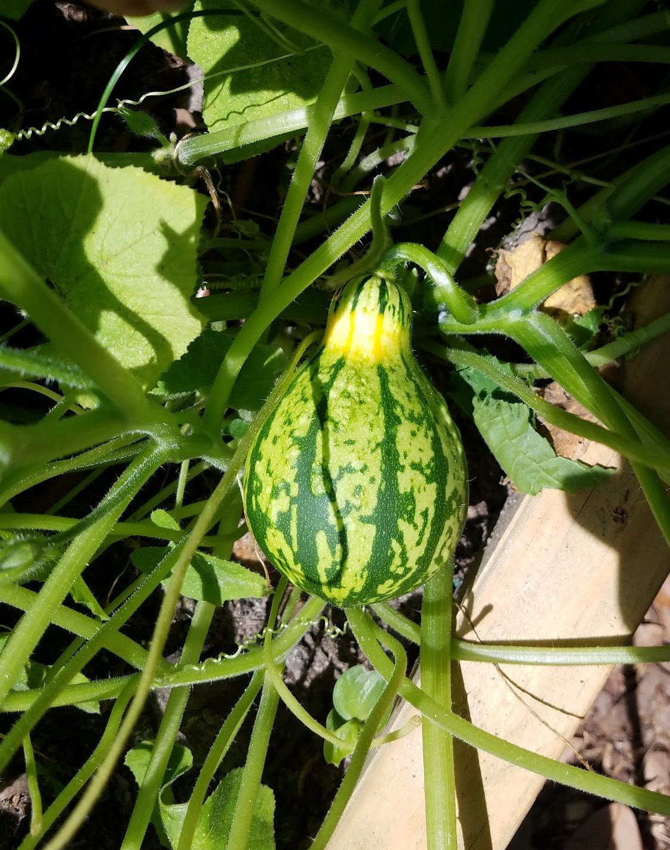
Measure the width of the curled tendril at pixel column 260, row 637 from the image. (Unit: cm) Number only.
0.4
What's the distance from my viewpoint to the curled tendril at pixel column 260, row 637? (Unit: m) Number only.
0.449
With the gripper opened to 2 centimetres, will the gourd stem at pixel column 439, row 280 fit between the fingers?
yes
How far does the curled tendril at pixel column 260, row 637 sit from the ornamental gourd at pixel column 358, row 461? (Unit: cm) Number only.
12.8
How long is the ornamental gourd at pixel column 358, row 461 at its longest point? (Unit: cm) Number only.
11.2
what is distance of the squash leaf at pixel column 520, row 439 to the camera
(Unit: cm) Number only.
41.9
